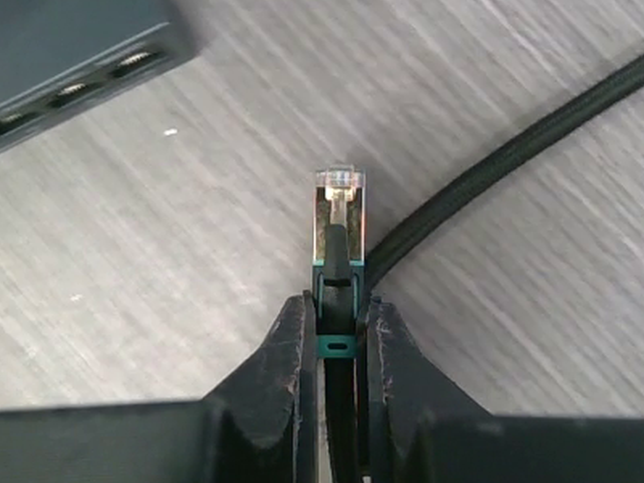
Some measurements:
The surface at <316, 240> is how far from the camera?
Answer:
0.141 meters
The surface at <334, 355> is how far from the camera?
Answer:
0.135 meters
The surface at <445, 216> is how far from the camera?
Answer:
0.154 meters
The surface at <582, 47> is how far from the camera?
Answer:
0.154 meters
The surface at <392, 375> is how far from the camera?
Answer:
0.094 meters
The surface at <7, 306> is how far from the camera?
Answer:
0.166 meters
